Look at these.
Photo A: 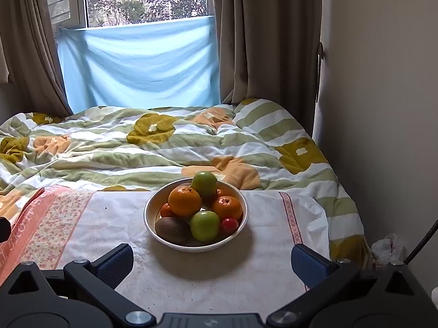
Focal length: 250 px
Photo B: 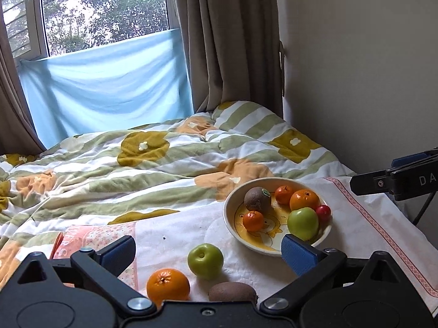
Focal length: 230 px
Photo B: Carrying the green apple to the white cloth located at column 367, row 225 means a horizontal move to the right in the frame.
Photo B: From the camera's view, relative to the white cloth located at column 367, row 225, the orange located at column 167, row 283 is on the left.
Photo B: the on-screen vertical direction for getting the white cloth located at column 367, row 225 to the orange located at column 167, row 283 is down
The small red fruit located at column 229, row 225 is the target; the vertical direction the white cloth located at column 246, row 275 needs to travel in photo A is up.
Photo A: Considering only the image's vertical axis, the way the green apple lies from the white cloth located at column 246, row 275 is up.
